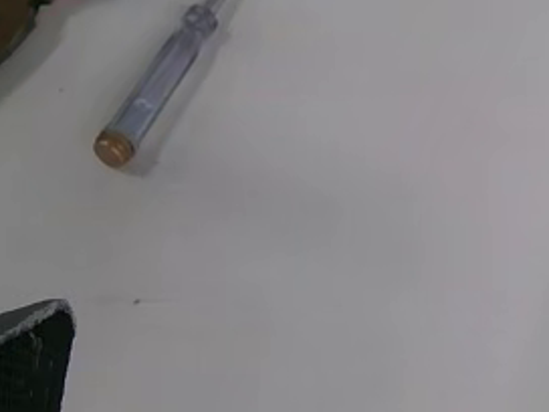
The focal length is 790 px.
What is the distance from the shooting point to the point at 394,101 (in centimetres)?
27.7

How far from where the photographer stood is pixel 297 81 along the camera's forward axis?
0.279 m

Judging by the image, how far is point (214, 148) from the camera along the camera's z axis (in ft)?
0.867

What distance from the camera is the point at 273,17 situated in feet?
0.961

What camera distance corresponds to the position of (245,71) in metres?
0.280

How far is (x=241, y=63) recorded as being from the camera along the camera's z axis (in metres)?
0.282

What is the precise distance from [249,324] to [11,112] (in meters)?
0.110

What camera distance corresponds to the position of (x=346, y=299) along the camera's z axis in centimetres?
23.9

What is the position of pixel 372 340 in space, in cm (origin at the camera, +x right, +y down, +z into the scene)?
(2.9, 4.0, 23.2)

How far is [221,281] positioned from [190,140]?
5.2 centimetres

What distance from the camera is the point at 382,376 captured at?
0.744 ft

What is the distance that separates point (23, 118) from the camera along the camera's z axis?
0.267 meters

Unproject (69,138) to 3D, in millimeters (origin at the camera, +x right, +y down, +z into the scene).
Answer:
(-68, -22, 264)

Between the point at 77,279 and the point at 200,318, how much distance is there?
1.56 inches

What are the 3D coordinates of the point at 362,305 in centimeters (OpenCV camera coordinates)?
(2.6, 3.0, 23.8)
